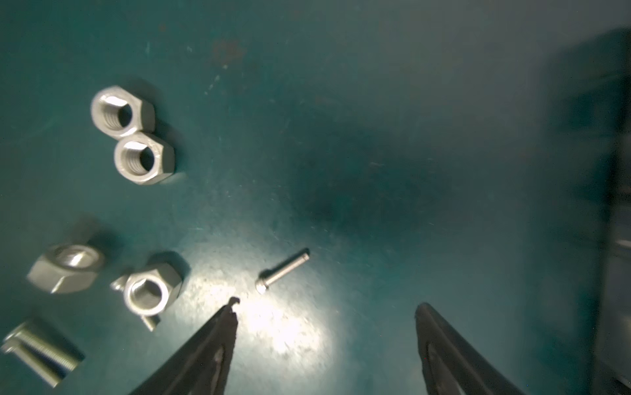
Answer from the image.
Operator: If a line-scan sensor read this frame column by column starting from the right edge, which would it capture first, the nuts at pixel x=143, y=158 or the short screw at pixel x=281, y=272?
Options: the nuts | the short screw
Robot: the short screw
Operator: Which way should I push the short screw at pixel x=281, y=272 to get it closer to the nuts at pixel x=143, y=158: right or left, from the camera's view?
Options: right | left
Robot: left
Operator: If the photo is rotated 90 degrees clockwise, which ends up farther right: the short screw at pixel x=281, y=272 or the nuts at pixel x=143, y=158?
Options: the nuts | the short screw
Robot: the nuts
